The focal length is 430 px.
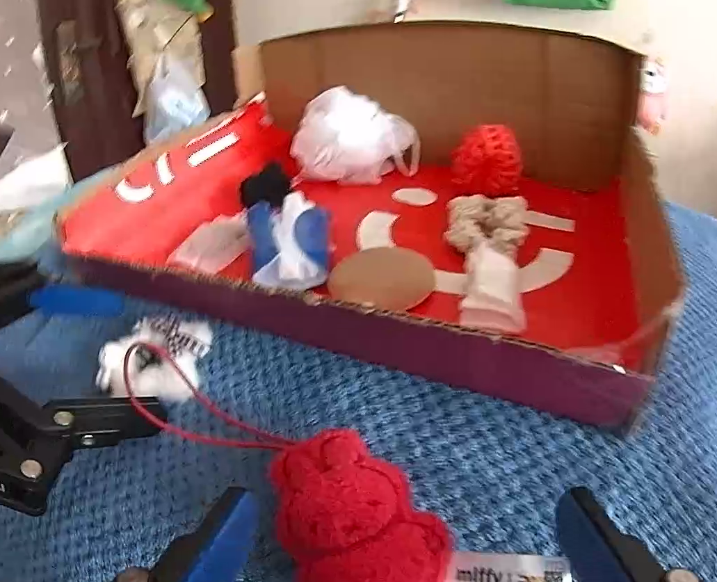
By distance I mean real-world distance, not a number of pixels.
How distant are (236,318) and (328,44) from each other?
29.7cm

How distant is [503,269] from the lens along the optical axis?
0.644 feet

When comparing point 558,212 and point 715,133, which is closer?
point 558,212

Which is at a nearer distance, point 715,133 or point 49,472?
point 49,472

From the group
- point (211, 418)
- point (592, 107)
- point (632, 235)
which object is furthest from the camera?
point (592, 107)

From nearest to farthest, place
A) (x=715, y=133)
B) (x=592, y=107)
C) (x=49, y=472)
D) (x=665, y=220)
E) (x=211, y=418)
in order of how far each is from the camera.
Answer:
(x=49, y=472), (x=665, y=220), (x=211, y=418), (x=592, y=107), (x=715, y=133)

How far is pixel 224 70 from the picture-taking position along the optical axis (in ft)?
4.76

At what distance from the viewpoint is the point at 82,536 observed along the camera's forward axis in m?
0.12

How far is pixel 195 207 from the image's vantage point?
0.33 m

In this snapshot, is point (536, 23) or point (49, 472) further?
point (536, 23)

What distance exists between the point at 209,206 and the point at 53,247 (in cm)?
20.3

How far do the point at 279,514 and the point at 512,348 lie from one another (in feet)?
0.29

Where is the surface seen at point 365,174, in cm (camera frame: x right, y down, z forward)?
(0.4, -9.6, 34.2)

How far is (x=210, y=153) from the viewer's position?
0.38m

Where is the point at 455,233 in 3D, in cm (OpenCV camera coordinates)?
(5.6, -3.4, 24.3)

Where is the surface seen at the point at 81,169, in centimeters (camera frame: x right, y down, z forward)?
(-82.0, -40.3, 104.3)

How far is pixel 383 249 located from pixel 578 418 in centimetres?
13.8

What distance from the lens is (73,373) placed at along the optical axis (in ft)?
0.67

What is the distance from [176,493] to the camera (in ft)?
0.45

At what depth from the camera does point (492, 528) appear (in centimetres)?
11.6

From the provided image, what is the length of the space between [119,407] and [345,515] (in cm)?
10.1

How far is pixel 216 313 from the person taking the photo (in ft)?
0.69

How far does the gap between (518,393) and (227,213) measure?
0.27m
